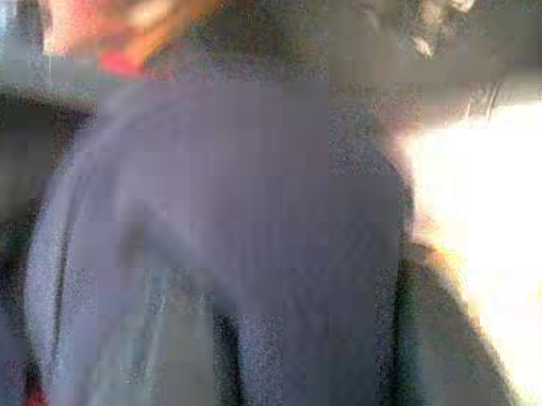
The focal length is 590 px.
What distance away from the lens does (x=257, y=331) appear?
0.066 metres

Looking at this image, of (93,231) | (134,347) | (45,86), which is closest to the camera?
(134,347)

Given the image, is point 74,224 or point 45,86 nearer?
point 74,224

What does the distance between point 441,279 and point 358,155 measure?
0.020 metres

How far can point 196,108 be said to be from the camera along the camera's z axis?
0.269ft

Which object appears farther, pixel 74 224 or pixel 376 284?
pixel 74 224

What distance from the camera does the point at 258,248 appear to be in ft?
0.226

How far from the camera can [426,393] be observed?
0.065 meters

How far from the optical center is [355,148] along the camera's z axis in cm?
7.7

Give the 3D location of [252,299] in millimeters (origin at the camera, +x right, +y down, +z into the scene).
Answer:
(-2, 11, 67)

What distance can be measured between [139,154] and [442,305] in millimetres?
45

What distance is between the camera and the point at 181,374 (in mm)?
62

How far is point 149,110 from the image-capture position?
87 millimetres

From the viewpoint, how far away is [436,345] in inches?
2.70

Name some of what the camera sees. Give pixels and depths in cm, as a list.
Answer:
- dark blue clothes [238,239]: 7.0 cm

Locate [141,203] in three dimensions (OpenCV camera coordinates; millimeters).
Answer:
(-17, 0, 79)

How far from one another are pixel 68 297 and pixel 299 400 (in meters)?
0.051
